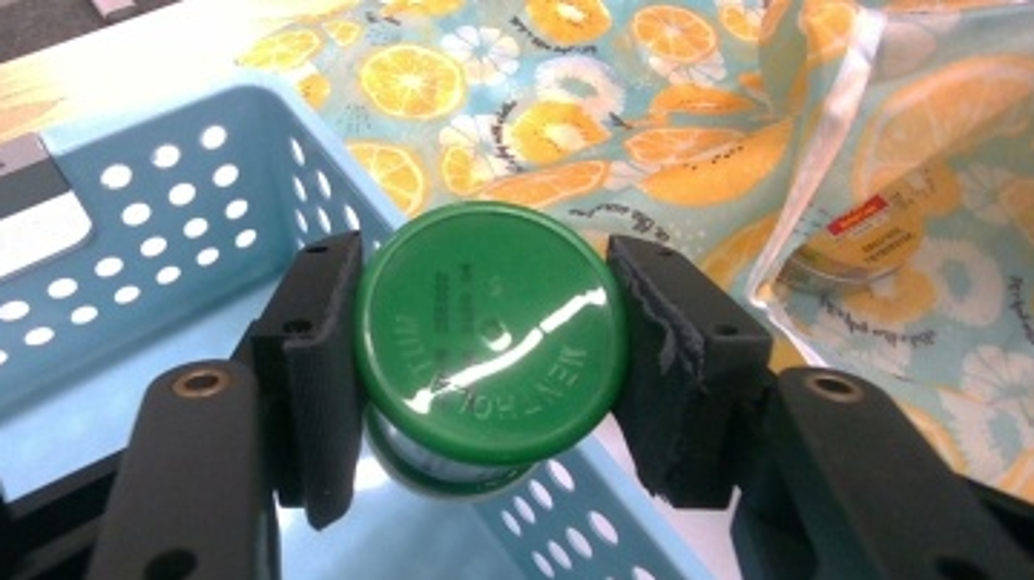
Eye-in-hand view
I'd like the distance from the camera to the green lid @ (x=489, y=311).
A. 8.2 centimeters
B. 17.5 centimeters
A.
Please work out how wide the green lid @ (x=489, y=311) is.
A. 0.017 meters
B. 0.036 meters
B.
